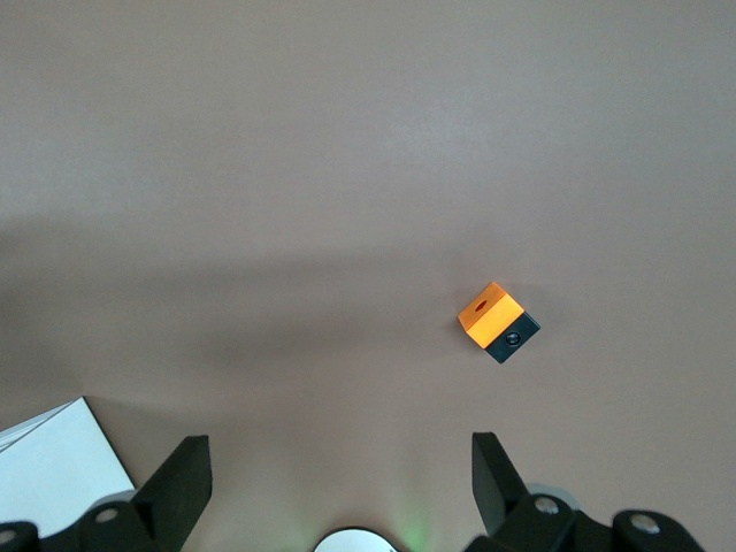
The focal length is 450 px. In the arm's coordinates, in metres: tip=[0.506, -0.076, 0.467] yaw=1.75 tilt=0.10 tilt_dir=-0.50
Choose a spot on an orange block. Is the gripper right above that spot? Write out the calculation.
Orange block: pixel (496, 320)
Going straight down, the gripper lands at: (380, 255)
Offset right in the image ~ 0.148 m
Offset up in the image ~ -0.073 m
Image right, in the arm's axes = (cos(yaw), sin(yaw)) = (cos(1.75), sin(1.75)) = (-0.178, 0.984)
Image up, in the arm's axes = (-sin(yaw), cos(yaw)) = (-0.984, -0.178)
Move = offset right * image right + offset up * image up = 0.148 * (-0.178, 0.984) + (-0.073) * (-0.984, -0.178) = (0.045, 0.159) m
Target = tip + move = (0.506, -0.076) + (0.045, 0.159) = (0.551, 0.083) m
Length of the move = sqrt(0.045**2 + 0.159**2) = 0.165 m
Lined up (within 0.02 m)? 0.165 >= 0.02, so no
